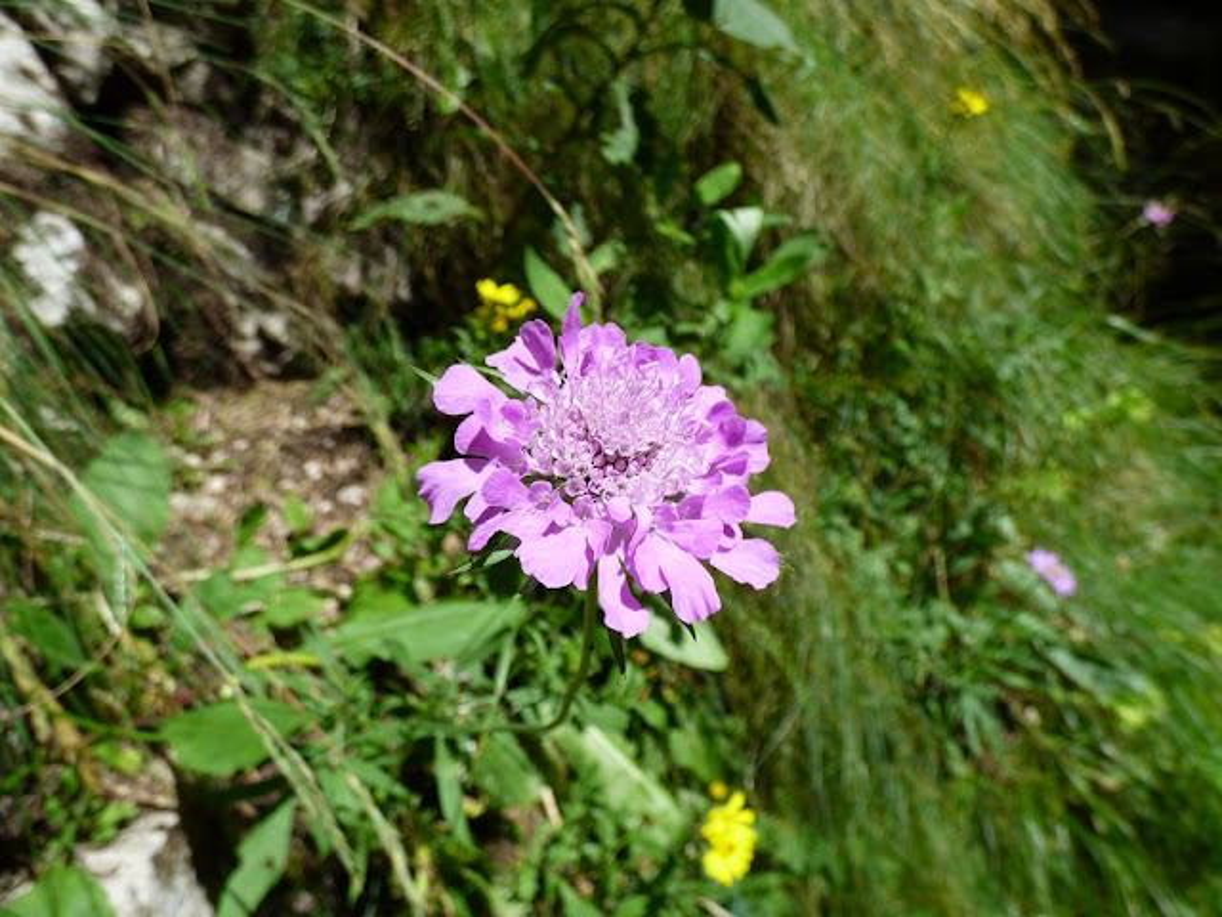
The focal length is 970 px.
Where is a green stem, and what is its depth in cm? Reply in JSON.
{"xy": [581, 667], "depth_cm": 12.4}
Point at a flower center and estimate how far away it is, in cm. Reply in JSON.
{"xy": [615, 436], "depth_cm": 11.4}
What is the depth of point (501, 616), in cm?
16.3
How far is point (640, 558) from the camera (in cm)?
10.9
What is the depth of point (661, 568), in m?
0.109
